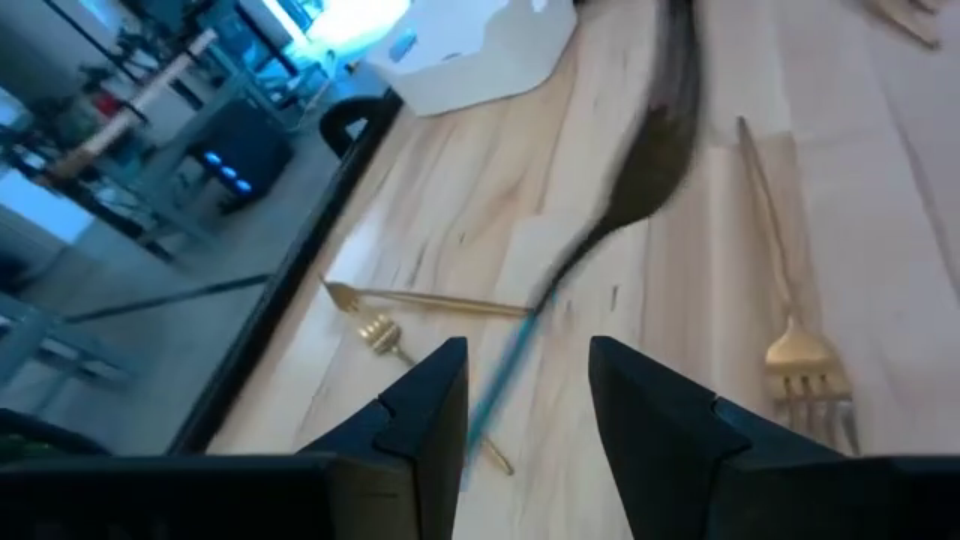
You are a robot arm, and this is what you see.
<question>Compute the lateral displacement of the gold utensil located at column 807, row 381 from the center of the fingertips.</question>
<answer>It's 12.0 centimeters right.</answer>
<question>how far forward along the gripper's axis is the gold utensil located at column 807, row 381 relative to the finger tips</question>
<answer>Approximately 7.2 centimeters.</answer>
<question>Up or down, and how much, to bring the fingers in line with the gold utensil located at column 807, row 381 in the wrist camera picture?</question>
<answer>About 5.2 centimeters down.</answer>
